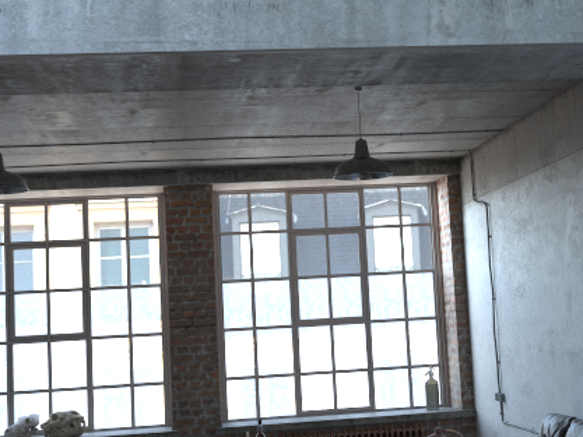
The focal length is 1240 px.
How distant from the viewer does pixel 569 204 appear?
1085cm

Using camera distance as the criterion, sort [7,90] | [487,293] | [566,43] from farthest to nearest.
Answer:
[487,293], [7,90], [566,43]

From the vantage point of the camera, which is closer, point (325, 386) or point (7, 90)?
point (7, 90)

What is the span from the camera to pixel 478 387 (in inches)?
580

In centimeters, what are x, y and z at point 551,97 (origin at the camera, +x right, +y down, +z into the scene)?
(239, -112, 1123)

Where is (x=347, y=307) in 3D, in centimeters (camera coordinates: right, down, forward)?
(72, 113, 1580)

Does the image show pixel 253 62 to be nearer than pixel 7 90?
Yes

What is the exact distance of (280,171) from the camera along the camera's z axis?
49.3 ft

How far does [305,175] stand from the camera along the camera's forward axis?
49.3ft

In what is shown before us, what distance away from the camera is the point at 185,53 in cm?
676

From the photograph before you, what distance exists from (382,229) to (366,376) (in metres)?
1.87

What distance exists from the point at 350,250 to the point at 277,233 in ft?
3.12

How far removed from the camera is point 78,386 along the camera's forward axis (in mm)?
15455

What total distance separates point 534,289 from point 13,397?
265 inches

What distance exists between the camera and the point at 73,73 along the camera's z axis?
23.4 ft

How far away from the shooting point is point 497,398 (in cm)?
1368

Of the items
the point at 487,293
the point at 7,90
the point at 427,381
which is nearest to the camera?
the point at 7,90

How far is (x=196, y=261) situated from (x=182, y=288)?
0.35m

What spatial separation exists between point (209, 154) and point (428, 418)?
4.15 metres

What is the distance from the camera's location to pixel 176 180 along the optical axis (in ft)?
48.9

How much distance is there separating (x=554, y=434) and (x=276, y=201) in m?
6.33

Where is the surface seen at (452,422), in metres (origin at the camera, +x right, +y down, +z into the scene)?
(1.95, 2.46, 14.99)

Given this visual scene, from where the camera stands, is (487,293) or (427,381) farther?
(427,381)
